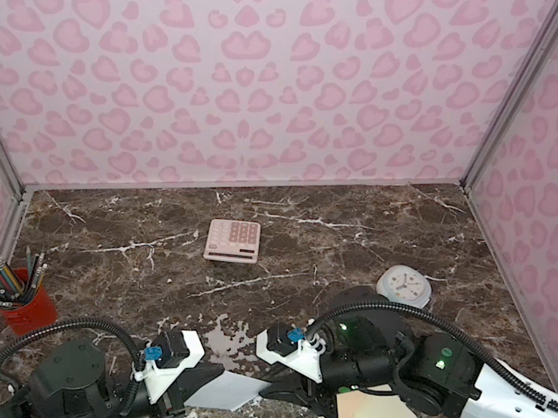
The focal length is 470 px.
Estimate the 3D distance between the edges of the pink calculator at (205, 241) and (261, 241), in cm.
13.0
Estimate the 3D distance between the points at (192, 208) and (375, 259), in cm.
45.3
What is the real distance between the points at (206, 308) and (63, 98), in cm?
57.3
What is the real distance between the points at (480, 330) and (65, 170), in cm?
103.9
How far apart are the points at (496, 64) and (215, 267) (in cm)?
74.5
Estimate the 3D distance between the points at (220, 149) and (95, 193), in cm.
34.3
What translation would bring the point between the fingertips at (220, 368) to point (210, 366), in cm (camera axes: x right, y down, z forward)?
-1.3, -0.7, -1.7
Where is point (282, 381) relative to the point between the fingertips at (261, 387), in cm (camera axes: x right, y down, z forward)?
2.4, -2.3, -4.6
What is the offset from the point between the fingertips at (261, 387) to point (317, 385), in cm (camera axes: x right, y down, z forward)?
6.4, -2.9, -7.9
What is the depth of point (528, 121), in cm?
104.8
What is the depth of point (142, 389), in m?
0.541
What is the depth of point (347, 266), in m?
1.067
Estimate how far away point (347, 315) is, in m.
0.546
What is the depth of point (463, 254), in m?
1.089
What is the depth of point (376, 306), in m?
0.534
